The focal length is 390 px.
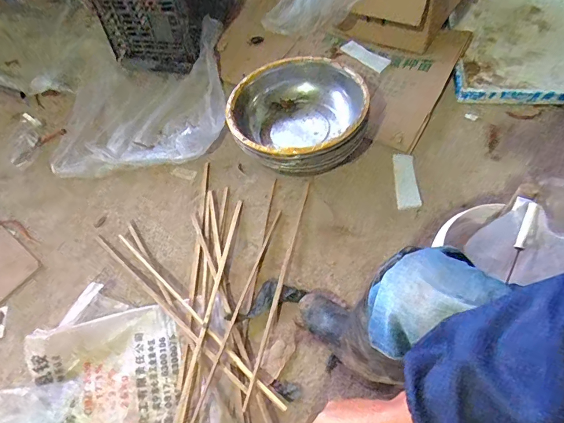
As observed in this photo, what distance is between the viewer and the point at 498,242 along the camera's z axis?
65.4cm

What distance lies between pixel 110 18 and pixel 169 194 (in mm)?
631

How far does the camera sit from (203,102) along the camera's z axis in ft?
4.056

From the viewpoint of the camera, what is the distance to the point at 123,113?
125.5 centimetres

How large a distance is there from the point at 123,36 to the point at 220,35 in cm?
34.3

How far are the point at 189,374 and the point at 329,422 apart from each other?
531mm

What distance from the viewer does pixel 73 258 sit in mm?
1027

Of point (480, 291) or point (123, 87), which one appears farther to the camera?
point (123, 87)

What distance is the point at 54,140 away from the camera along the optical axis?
122.5cm

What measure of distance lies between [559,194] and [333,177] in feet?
1.867

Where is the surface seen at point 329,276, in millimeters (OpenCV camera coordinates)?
(120, 162, 973)

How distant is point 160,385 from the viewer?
85.9cm

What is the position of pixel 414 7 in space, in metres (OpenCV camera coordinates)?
(0.391, -0.601, 1.144)

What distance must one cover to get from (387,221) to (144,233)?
655 mm

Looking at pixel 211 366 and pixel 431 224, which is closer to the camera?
pixel 211 366

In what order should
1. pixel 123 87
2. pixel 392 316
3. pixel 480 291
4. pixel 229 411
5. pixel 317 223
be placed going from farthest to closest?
pixel 123 87
pixel 317 223
pixel 229 411
pixel 392 316
pixel 480 291

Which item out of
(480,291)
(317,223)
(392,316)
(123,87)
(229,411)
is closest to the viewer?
(480,291)

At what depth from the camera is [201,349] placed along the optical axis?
877 millimetres

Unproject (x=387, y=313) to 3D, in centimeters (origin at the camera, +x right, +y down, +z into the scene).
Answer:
(12.8, 12.5, 47.5)

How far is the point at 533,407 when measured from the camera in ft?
1.055

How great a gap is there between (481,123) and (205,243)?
34.91 inches

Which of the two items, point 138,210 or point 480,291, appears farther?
point 138,210

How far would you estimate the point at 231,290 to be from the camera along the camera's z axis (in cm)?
95.7
